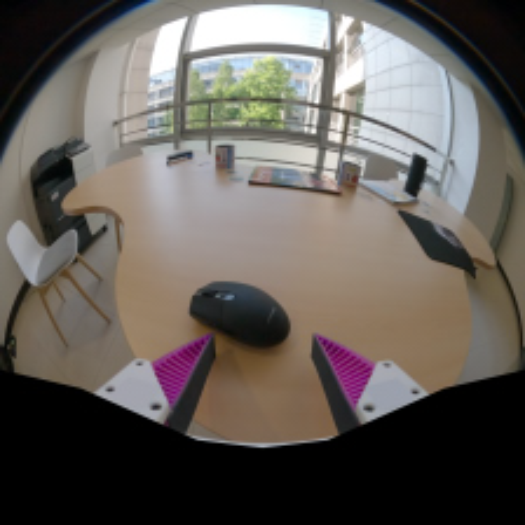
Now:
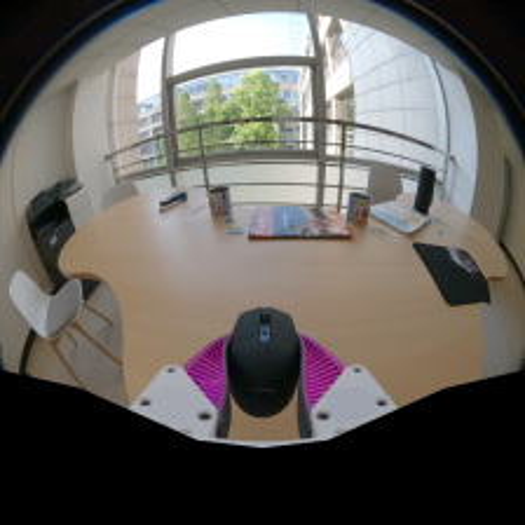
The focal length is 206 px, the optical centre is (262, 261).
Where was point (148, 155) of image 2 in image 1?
[156, 124]
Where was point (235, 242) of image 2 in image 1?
[235, 188]
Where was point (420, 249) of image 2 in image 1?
[405, 216]
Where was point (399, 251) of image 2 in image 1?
[384, 212]
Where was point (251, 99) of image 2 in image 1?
[261, 84]
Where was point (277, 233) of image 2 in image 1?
[274, 182]
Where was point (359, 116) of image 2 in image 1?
[367, 111]
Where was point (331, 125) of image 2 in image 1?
[336, 113]
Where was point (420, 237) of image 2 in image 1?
[406, 209]
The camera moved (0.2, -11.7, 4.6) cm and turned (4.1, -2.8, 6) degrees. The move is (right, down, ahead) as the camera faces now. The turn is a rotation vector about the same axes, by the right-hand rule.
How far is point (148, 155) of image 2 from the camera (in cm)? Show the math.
Same point in image 1: (156, 124)
Lens distortion: too large to triangulate
Depth ≈ 182.5 cm
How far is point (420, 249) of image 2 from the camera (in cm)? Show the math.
Same point in image 1: (405, 216)
Lens distortion: too large to triangulate
Depth ≈ 45.4 cm
